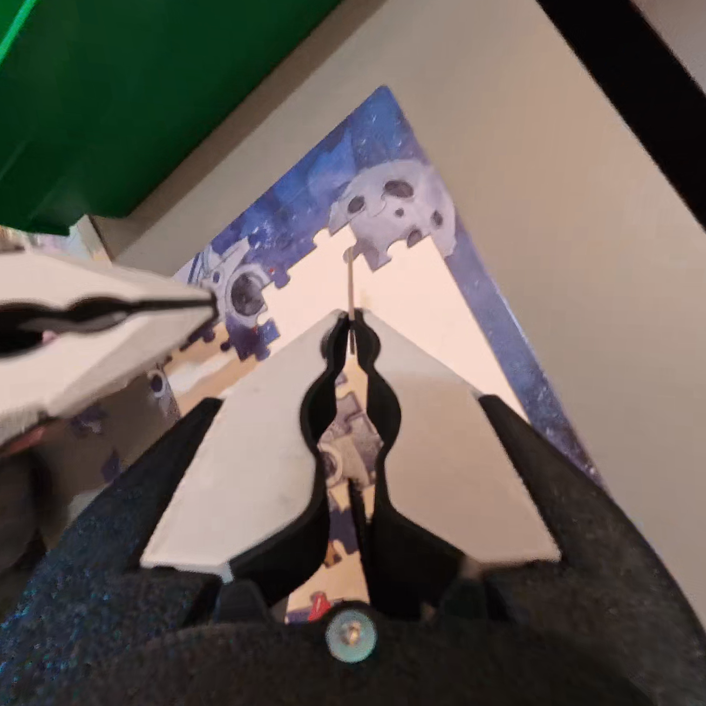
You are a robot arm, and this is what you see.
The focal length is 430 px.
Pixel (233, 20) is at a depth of 18 centimeters.
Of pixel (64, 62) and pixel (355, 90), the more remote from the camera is pixel (355, 90).
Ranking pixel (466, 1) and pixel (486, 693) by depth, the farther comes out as pixel (466, 1).
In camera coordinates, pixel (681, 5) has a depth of 14 centimeters.
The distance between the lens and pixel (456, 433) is 8 centimeters.
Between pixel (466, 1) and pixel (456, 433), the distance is 18 centimeters.
